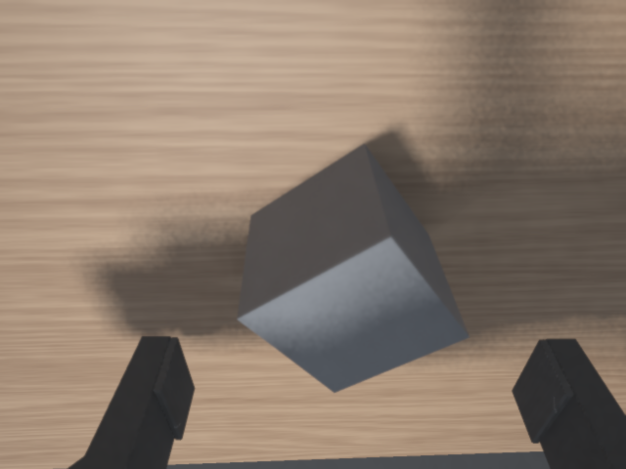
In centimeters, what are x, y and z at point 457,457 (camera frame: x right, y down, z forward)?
(6.8, 10.6, 19.9)

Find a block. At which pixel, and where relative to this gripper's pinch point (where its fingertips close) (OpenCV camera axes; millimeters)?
[346, 277], offset (-5, -28, -41)

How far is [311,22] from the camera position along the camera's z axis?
0.078m

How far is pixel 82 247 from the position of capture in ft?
0.362

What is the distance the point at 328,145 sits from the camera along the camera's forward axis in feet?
0.309

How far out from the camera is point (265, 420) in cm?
17.0

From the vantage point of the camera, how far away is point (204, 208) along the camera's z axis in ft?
0.341

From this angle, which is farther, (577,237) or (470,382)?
(470,382)

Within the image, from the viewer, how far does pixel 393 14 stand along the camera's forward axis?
78 millimetres

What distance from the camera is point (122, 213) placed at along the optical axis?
0.341 feet

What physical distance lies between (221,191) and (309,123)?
0.027m

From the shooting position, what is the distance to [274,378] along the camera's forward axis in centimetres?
15.1

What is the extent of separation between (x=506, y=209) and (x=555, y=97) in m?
0.029

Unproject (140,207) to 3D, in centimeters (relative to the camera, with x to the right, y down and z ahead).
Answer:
(-4.2, -0.7, 10.3)

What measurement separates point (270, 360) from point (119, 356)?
1.96 inches

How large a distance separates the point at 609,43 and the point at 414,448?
0.173 metres

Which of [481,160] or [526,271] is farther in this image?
[526,271]

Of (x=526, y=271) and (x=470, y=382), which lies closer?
(x=526, y=271)
